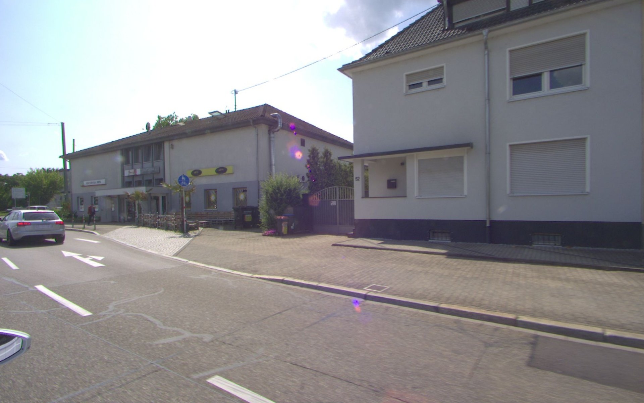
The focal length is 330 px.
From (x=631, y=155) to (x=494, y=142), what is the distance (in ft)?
11.1

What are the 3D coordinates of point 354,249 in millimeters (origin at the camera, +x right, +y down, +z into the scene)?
(1034, 1286, 10518)

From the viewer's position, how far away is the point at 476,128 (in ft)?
36.0

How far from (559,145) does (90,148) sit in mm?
41423

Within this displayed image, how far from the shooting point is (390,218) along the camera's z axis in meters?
12.7

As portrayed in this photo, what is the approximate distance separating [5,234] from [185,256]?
10663mm

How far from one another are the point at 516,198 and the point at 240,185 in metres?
17.4

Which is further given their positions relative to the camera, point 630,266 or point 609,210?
point 609,210

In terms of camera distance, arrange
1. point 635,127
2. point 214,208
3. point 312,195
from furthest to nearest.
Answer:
point 214,208, point 312,195, point 635,127

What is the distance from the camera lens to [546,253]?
8.68 m

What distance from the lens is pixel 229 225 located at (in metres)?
20.9

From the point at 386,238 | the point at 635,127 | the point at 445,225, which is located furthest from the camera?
the point at 386,238

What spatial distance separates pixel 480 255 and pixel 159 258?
9383 mm

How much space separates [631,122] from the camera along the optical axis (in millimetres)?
8874

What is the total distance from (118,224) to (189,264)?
65.3 feet

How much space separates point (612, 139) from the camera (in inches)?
359

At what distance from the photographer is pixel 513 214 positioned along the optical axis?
34.3 feet

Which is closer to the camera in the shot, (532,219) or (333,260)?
(333,260)

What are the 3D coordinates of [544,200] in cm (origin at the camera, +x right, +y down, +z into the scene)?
(674, -21, 999)

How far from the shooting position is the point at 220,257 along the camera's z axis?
10.3 metres

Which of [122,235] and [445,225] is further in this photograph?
[122,235]

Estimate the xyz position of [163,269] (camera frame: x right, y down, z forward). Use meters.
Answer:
(-4.08, 1.51, 8.43)

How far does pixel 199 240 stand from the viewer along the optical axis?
1414 cm
